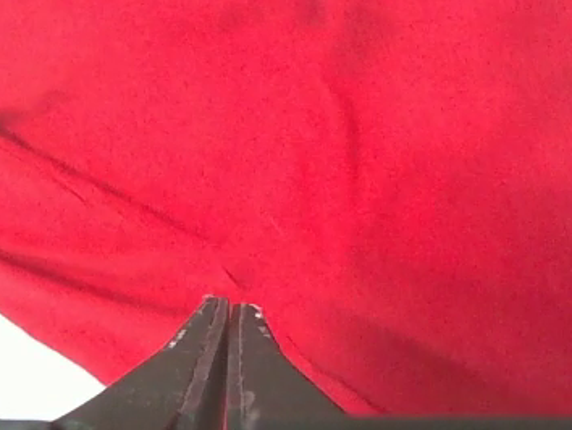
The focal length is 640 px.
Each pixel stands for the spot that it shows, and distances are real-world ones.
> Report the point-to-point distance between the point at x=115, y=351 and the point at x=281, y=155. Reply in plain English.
I get 12.2 cm.
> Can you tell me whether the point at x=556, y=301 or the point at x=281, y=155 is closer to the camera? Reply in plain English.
The point at x=556, y=301, by the look of it.
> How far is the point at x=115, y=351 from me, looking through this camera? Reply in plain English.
Somewhere near 27.3 cm.
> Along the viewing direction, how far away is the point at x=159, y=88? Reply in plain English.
The depth is 24.4 cm.
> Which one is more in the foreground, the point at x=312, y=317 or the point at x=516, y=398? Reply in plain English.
The point at x=516, y=398 is closer.
